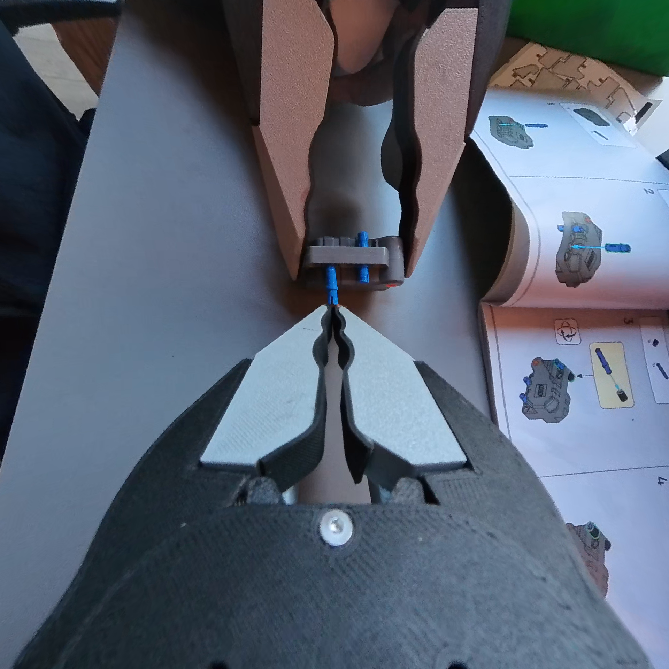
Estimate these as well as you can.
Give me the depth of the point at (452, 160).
4.9 in.
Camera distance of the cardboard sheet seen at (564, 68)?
8.9 in, roughly.
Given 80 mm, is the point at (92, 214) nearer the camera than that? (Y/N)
N
